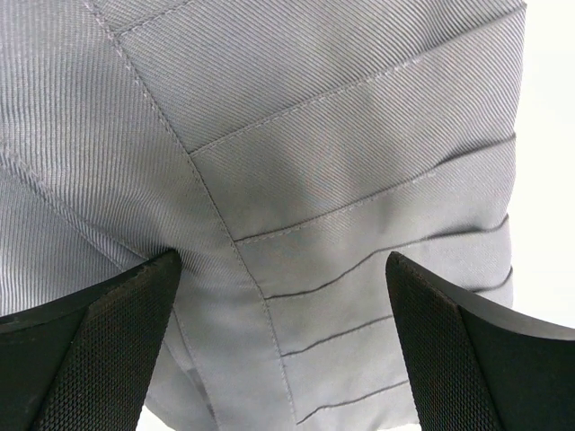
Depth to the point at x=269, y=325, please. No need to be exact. Around 7 in.
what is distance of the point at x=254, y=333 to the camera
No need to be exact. Approximately 7 in.
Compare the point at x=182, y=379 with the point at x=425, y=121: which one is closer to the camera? I'd say the point at x=425, y=121.
